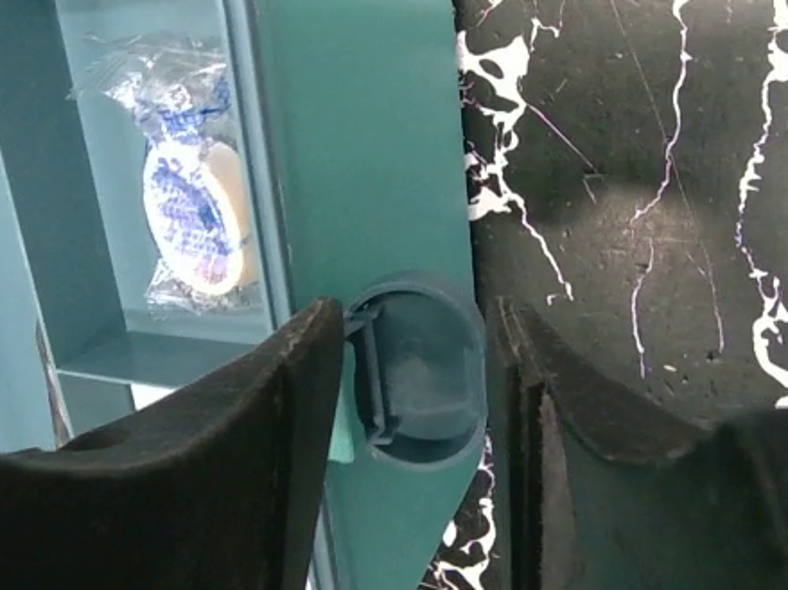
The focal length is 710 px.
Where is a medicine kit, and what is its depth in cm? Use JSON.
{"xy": [352, 151], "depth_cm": 17.9}
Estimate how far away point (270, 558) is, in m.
0.09
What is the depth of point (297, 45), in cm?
15.4
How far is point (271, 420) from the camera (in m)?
0.09
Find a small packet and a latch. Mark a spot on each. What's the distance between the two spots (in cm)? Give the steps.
Small packet: at (196, 196), depth ≈ 15.5 cm
Latch: at (415, 393), depth ≈ 18.2 cm
Difference across the image ≈ 6.8 cm
Depth difference = 18.2 - 15.5 = 2.7 cm
Distance = √(difference across the image² + depth difference²) = √(6.8² + 2.7²) = 7.3 cm
